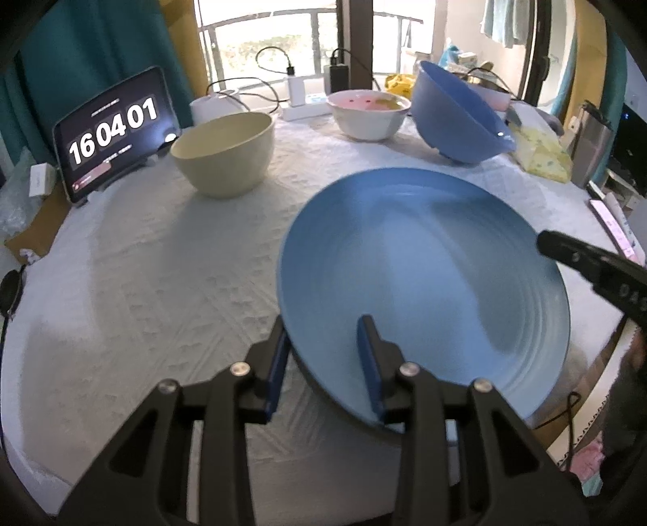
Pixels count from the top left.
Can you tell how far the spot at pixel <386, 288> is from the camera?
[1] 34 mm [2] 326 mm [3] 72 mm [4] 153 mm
[4] 153 mm

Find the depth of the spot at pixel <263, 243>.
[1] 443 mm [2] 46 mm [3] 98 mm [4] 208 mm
[4] 208 mm

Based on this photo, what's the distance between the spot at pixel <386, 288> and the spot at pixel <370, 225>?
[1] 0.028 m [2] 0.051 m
[2] 0.051 m

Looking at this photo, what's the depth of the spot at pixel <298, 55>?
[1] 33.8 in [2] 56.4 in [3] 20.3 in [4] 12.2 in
[2] 56.4 in

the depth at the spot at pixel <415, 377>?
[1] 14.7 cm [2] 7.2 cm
[2] 7.2 cm

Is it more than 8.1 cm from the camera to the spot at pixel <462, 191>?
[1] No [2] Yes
[2] Yes

